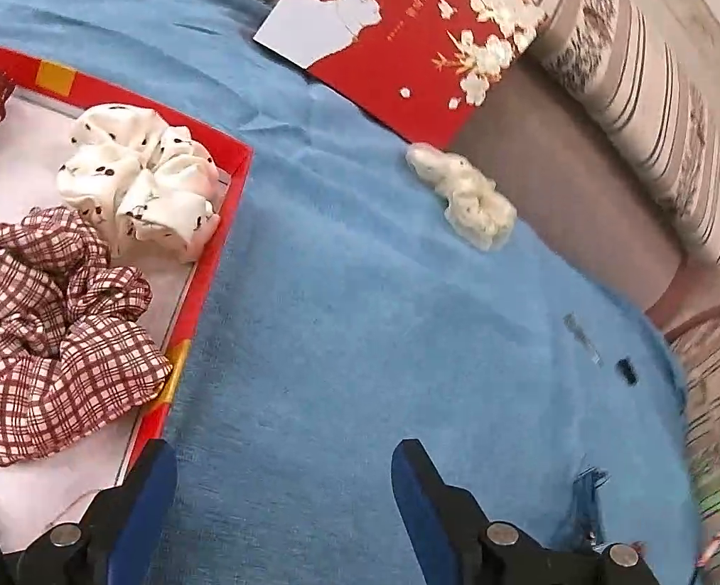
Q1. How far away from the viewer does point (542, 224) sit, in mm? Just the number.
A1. 620

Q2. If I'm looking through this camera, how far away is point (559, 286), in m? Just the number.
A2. 0.518

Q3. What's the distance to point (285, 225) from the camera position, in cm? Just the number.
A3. 25.5

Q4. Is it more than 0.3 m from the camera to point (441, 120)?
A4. yes

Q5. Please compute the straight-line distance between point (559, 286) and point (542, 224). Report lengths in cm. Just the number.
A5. 14.0

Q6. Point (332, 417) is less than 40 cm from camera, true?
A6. yes

